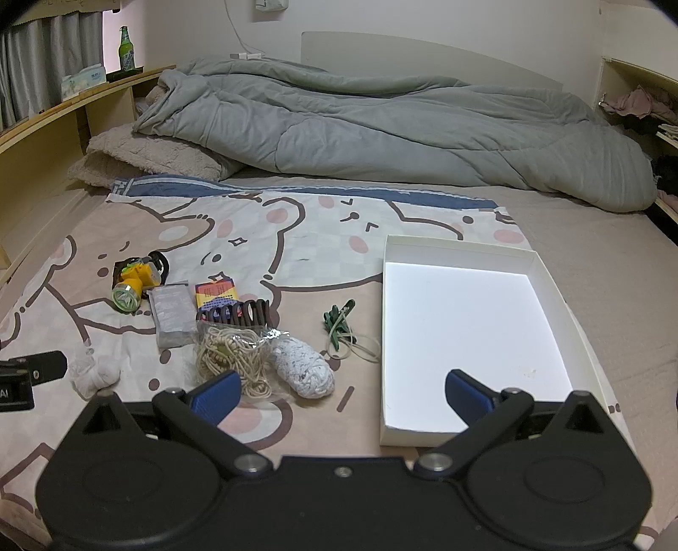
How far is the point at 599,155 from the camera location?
2.501 ft

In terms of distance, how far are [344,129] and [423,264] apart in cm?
48.3

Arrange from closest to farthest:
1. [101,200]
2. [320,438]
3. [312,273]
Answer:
[320,438] → [312,273] → [101,200]

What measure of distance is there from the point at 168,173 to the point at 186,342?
51.3 centimetres

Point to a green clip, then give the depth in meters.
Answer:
(339, 320), 0.394 meters

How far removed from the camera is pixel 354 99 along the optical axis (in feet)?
2.802

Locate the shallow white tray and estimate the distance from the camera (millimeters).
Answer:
(546,274), 440 millimeters

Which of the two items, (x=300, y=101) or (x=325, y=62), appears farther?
(x=325, y=62)

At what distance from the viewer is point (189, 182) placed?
0.664m

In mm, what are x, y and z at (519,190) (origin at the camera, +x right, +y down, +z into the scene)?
(522, -314, 812)

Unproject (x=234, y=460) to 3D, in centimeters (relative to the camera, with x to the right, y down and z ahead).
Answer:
(-2.3, 3.4, 5.5)

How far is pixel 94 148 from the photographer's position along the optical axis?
578 millimetres

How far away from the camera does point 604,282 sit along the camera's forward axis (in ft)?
1.722

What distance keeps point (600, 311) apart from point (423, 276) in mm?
374

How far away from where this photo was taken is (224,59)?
819 millimetres

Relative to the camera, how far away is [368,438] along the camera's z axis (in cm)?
30.3

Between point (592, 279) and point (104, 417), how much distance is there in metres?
0.762

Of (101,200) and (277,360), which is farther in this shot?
(101,200)

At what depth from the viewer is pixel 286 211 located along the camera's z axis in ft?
1.960
